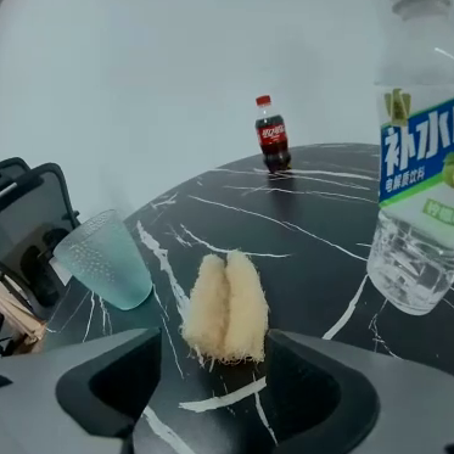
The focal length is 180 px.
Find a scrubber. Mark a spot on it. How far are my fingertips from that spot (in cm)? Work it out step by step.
Where the fingertips would meet: pixel (196, 328), depth ≈ 10.7 cm
Scrubber: pixel (225, 304), depth ≈ 13.0 cm
Ahead = object depth − fingertip depth = 13.0 − 10.7 = 2.3 cm
Right of the fingertips ≈ 2.0 cm
Down from the fingertips ≈ -0.7 cm
Total distance = √(ahead² + right² + down²) = √(2.3² + 2.0² + (-0.7)²) = 3.1 cm
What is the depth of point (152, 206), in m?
0.491
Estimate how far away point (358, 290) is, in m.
0.121
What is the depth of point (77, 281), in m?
0.301
